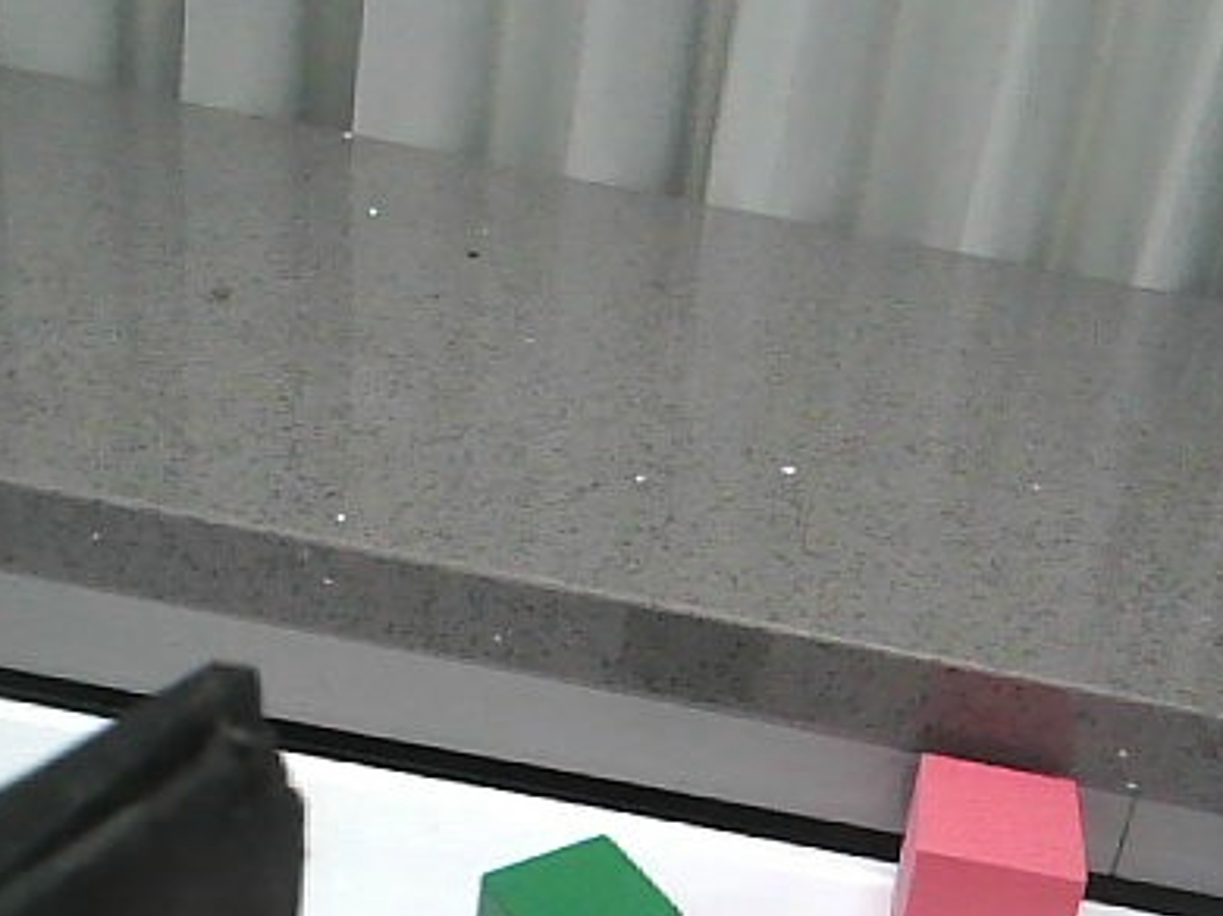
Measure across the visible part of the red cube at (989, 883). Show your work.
Physical size ≈ 6.2 cm
Opposite edges: (902, 867), (1081, 901)
Size in pixels = √((1081 - 902)² + (901 - 867)²) = 182 px
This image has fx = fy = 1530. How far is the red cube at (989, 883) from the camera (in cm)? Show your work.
Distance from the camera = focal length · physical size / size in pixels = 1530 · 6.2 / 182 = 52.1 cm
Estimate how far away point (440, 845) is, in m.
0.578
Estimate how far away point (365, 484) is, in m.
0.636
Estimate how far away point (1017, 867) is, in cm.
52.7
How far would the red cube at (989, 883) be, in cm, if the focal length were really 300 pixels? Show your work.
Distance from the camera = focal length · physical size / size in pixels = 300 · 6.2 / 182 = 10.2 cm
